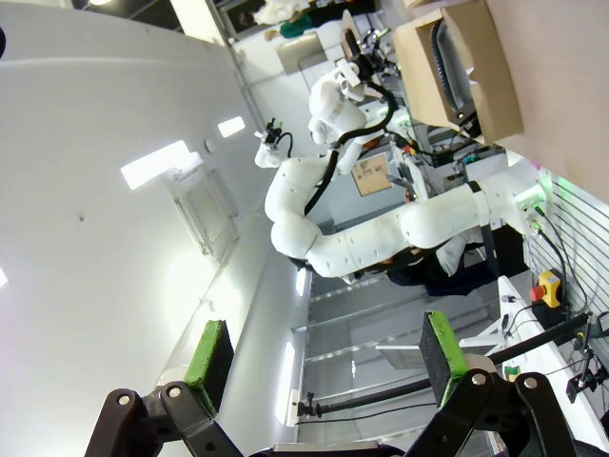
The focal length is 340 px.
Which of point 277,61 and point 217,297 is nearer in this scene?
point 217,297

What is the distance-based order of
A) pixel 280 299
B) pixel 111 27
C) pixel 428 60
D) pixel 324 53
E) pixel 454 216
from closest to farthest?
pixel 428 60, pixel 454 216, pixel 111 27, pixel 280 299, pixel 324 53

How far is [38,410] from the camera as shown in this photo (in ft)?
3.649

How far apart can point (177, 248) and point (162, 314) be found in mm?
605

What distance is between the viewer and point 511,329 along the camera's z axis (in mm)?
963

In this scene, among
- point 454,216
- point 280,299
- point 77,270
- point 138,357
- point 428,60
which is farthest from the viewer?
point 280,299

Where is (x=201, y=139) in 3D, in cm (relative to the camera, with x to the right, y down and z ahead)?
(-111.1, -106.8, 353.9)

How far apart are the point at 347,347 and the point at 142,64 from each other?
4.001 m

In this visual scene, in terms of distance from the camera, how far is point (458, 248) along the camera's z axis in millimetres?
2726

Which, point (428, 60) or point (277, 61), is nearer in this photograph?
point (428, 60)

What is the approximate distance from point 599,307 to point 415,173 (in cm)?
203.5

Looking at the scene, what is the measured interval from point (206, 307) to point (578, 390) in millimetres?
2581

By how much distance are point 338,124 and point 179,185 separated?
215.2cm

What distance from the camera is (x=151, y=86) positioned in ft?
9.393

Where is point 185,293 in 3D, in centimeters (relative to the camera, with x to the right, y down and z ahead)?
(-91.1, 42.4, 253.0)

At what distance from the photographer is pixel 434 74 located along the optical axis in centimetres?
63.4

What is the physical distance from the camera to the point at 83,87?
196.8 centimetres

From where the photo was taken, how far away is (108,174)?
2.076 m

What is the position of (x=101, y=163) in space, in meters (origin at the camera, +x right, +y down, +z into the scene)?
(-1.376, -0.509, 2.039)

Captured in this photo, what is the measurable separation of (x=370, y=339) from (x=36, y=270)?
149.23 inches

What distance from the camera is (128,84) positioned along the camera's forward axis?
8.262 feet

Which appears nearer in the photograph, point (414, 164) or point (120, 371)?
point (120, 371)

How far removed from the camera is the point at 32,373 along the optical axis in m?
1.168
